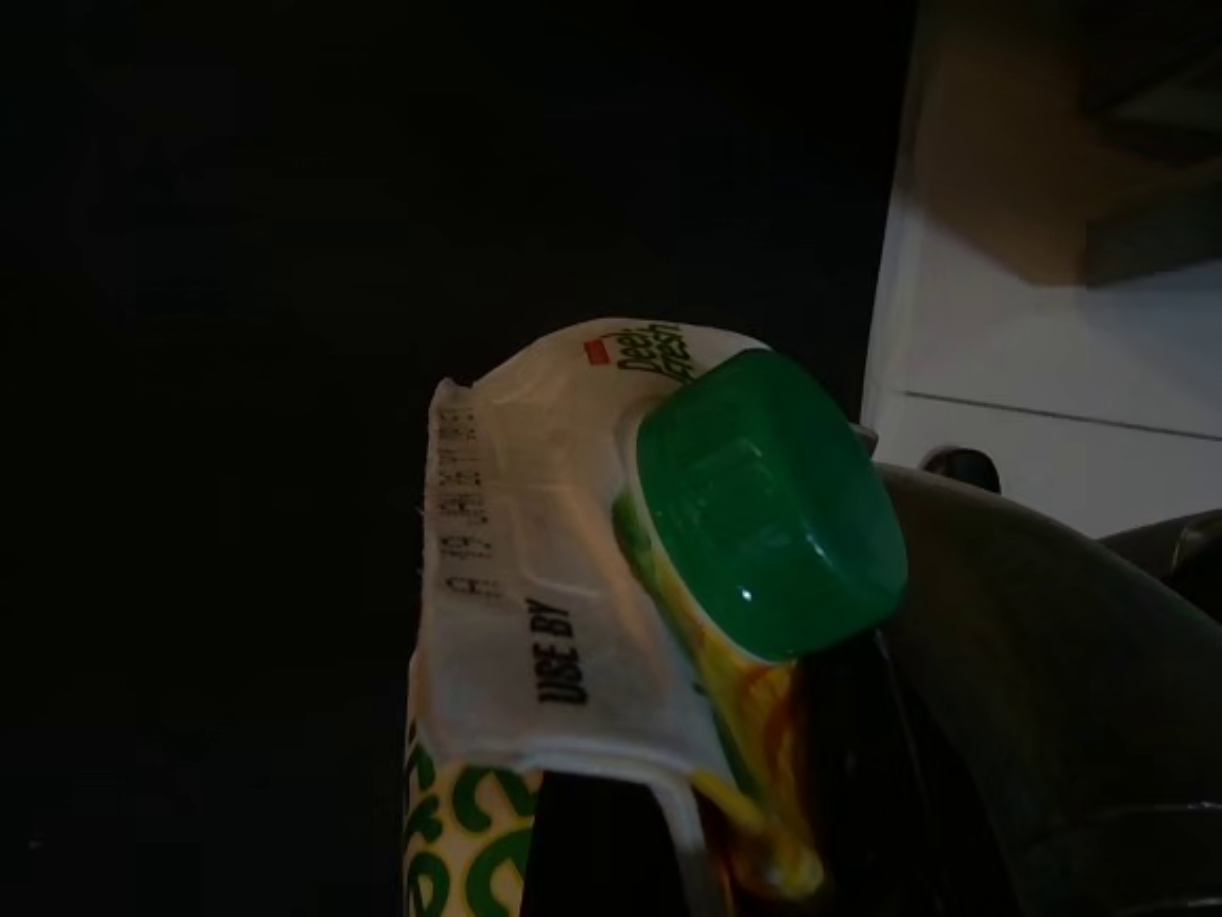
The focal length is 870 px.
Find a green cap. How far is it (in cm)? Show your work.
Pixel: (771, 510)
Endpoints: (697, 380), (841, 637)
Span in the image = √((841 − 697)² + (637 − 380)²) = 295 px
Real span ≈ 2.4 cm
Distance from the camera = focal length × real span ÷ span in the image = 870 × 2.4 ÷ 295 = 7.1 cm
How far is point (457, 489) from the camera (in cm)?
7.6
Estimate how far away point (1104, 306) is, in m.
0.663
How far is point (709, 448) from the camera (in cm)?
6.9
